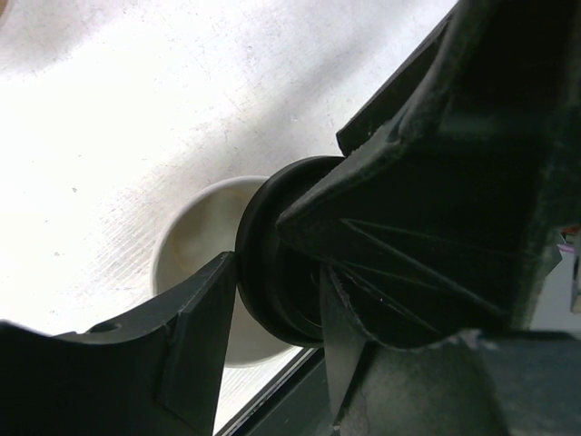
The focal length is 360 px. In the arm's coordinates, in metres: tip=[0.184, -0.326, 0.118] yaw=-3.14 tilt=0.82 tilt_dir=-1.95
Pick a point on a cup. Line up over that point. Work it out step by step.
Cup: at (201, 232)
Where the gripper would land: (276, 263)
Error right in the picture ≈ -0.019 m
Error up in the picture ≈ -0.002 m
Picture right, in the arm's axes = (cos(yaw), sin(yaw)) = (cos(-3.14), sin(-3.14)) = (-1.000, -0.002)
Picture up, in the arm's axes = (-sin(yaw), cos(yaw)) = (0.002, -1.000)
Move = error right × picture right + error up × picture up = -0.019 × (-1.000, -0.002) + (-0.002) × (0.002, -1.000) = (0.019, 0.002) m
New position = tip + move = (0.184, -0.326) + (0.019, 0.002) = (0.203, -0.324) m
Length of the move = √(0.019² + 0.002²) = 0.019 m
Already lined up (within 0.02 m)? 0.019 < 0.02, so yes
